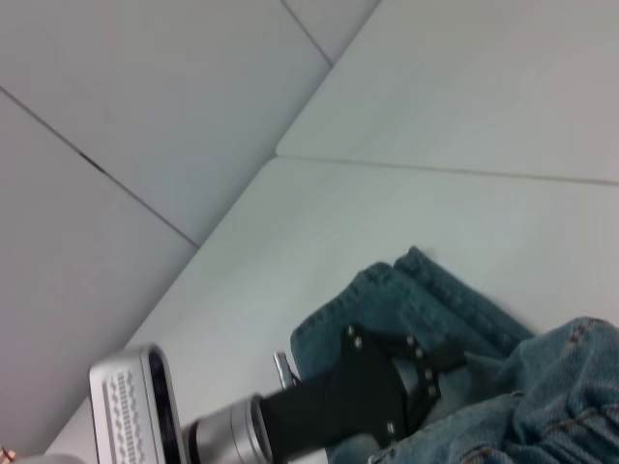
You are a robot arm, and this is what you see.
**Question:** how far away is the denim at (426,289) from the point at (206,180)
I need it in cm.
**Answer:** 48

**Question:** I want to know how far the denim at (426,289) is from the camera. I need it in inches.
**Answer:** 22

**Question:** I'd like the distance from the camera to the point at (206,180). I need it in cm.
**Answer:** 92

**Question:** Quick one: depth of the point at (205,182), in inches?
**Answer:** 36

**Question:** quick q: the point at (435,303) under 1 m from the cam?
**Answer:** yes

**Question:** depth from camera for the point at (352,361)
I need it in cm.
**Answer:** 41

